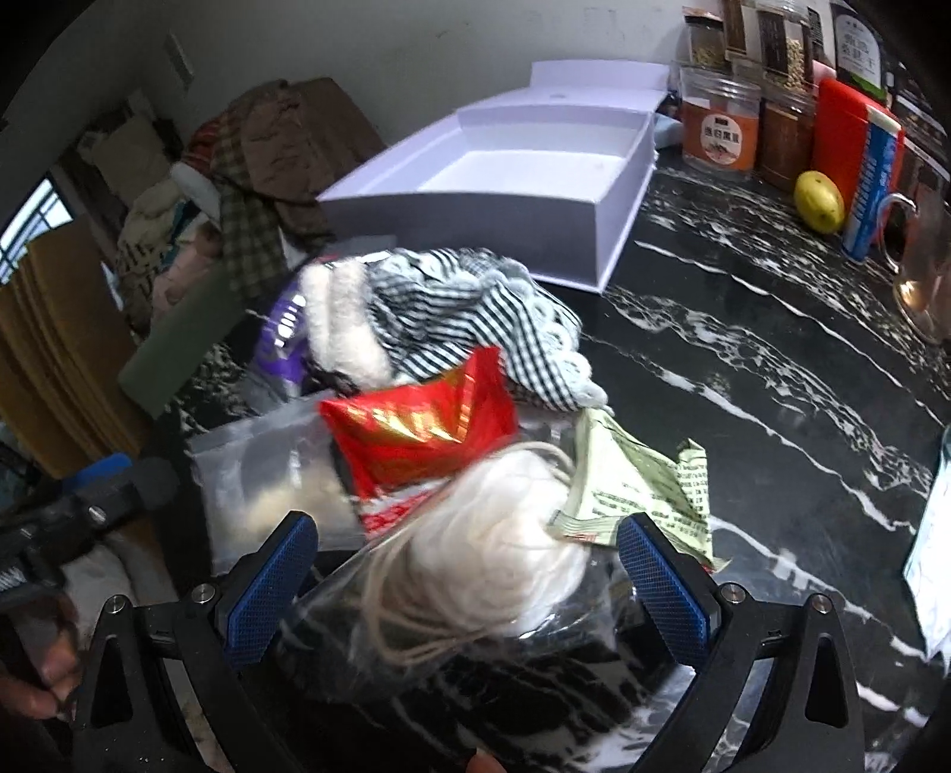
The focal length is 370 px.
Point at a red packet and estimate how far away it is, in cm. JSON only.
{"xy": [411, 433], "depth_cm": 11.5}
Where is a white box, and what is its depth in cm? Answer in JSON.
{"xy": [539, 175], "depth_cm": 28.5}
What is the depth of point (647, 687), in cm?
9.0
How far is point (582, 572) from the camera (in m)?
0.113
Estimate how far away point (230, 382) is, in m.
0.235
